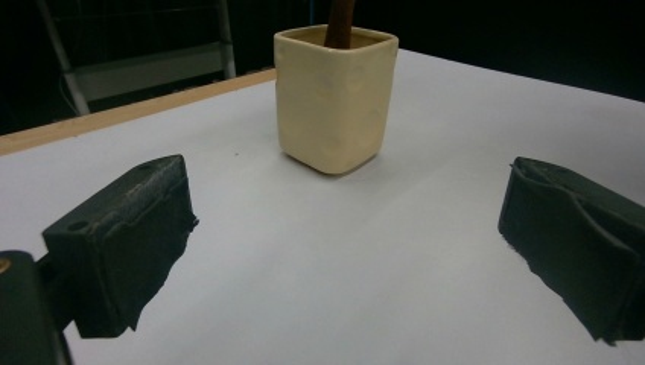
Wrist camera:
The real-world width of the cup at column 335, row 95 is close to 9.7 cm.
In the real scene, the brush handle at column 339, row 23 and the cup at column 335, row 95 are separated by 5.4 cm, point to point.
